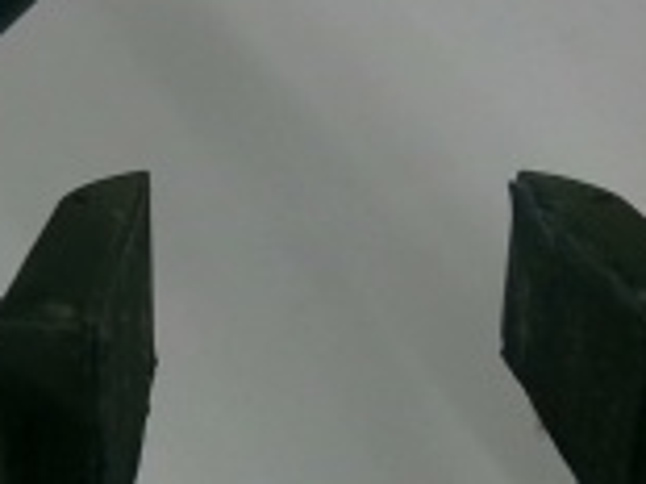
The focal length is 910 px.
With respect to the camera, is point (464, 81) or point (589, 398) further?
point (464, 81)

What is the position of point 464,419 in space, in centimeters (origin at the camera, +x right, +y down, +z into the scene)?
(3.7, 4.7, 24.8)

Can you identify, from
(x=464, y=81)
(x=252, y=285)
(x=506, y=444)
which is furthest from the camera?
(x=464, y=81)

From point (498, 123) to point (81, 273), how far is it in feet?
0.77

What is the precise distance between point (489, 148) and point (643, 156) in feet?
0.16

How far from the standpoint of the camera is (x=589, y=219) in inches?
3.55

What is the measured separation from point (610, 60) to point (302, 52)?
103 millimetres

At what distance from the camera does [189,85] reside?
30.1 cm

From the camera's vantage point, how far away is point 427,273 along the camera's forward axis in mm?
269

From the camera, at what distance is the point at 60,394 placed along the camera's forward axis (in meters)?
0.07

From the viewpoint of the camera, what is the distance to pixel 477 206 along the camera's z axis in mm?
280

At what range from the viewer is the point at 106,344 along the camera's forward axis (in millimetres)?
74

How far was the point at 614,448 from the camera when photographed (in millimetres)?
81

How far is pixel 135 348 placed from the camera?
87 mm

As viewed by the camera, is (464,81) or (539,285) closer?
(539,285)

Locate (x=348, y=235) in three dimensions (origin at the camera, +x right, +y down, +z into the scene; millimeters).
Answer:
(7, -2, 274)

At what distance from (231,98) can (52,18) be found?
0.08 m

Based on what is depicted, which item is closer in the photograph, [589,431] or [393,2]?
[589,431]

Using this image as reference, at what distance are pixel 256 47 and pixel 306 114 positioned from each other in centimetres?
3.4

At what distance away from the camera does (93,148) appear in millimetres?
288

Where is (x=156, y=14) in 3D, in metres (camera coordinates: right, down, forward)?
(-0.060, -0.081, 0.317)

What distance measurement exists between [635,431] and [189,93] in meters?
0.24

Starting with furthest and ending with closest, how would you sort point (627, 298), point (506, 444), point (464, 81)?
point (464, 81) → point (506, 444) → point (627, 298)
